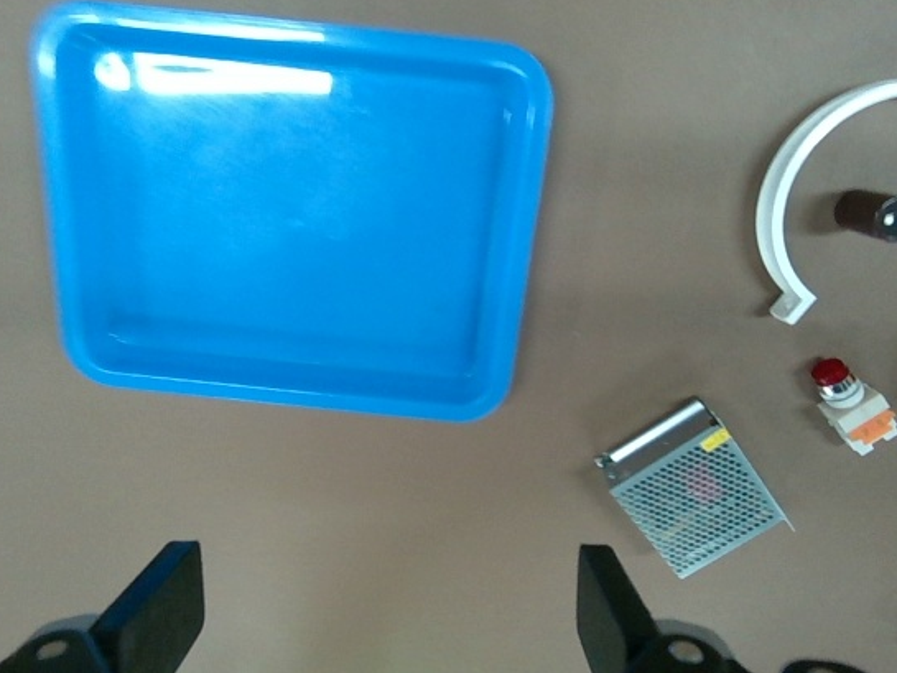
Q1. Do you know how wide the blue tray @ (293, 208) is?
(A) 33.5 centimeters (B) 17.0 centimeters
A1. A

